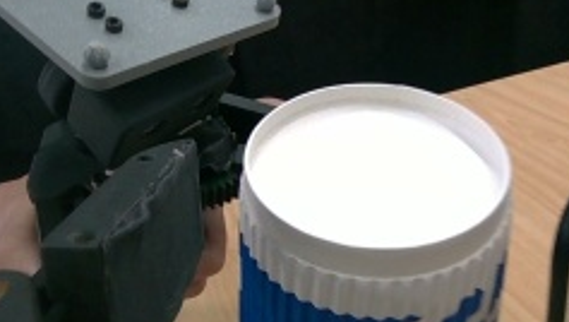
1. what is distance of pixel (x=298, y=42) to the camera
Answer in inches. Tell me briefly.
The image puts pixel (x=298, y=42) at a depth of 49.9 inches.
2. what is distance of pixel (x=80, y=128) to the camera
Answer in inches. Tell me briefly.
The image puts pixel (x=80, y=128) at a depth of 6.3 inches.
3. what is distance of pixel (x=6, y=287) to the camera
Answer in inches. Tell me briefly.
The image puts pixel (x=6, y=287) at a depth of 2.6 inches.
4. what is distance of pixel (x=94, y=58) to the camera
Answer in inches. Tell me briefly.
The image puts pixel (x=94, y=58) at a depth of 5.2 inches.
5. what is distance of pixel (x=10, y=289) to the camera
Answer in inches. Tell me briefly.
The image puts pixel (x=10, y=289) at a depth of 2.6 inches.
